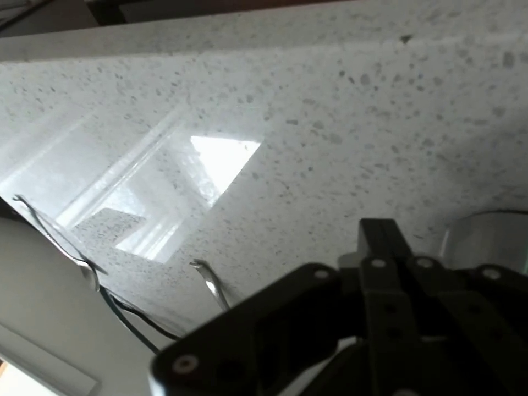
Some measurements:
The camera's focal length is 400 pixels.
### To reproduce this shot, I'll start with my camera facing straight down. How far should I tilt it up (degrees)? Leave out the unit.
59

